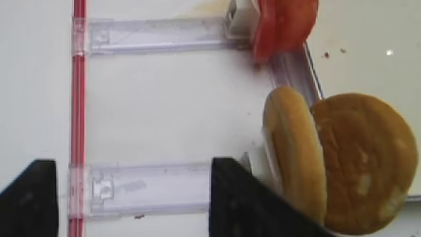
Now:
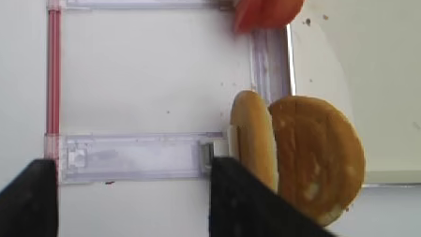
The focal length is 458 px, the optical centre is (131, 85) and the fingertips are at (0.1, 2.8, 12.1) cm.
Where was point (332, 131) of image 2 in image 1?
[371, 112]
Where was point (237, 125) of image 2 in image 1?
[271, 130]
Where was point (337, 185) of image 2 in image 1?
[389, 164]
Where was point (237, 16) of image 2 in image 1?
[254, 45]
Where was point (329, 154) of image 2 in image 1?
[374, 135]
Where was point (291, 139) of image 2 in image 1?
[330, 137]
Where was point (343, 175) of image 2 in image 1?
[394, 151]
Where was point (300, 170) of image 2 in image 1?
[347, 166]
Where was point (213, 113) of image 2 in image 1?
[244, 142]
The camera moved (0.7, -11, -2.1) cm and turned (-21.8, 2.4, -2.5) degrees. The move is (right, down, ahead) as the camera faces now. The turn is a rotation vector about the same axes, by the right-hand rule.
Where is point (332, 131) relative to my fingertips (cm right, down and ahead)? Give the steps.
Match in image 1: (371, 112)
Lens distortion: small
Corrected for the turn = (371, 112) rotated by (21.8, -2.4, 2.5) degrees = (360, -56)
Shift in y = -56 - 131 = -187 px
Pixels from centre = -56 - 85 = -141 px
Depth = (focal length * move down - pixels from centre * move ahead) / shift = (458 * (-11) - (-141) * (-2.1)) / (-187) = (-5038 - 296.1) / (-187) = -5334.1 / (-187) = 28.5 cm
Right of the camera ≈ 12.4 cm
Down from the camera ≈ 2.9 cm
From the fingertips = (right, down, depth) - fingertips = (12.4, 2.9, 28.5) - (0.1, 2.8, 12.1) = (12.3, 0.1, 16.4) cm
Between the fingers? no
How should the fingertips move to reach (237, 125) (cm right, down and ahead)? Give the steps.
Match in image 1: (271, 130)
Lens distortion: small
Corrected for the turn = (271, 130) rotated by (21.8, -2.4, 2.5) degrees = (256, -41)
Shift in y = -41 - 125 = -166 px
Pixels from centre = -41 - 85 = -126 px
Depth = (focal length * move down - pixels from centre * move ahead) / shift = (458 * (-11) - (-126) * (-2.1)) / (-166) = (-5038 - 264.6) / (-166) = -5302.6 / (-166) = 31.9 cm
Right of the camera = (x - centre x) * depth / focal length = (237 - 131) * 31.9 / 458 = 7.4 cm
Down from the camera = (y - centre y) * depth / focal length = (125 - 85) * 31.9 / 458 = 2.8 cm
From the fingertips = (right, down, depth) - fingertips = (7.4, 2.8, 31.9) - (0.1, 2.8, 12.1) = (7.3, 0.0, 19.8) cm
Between the fingers? no
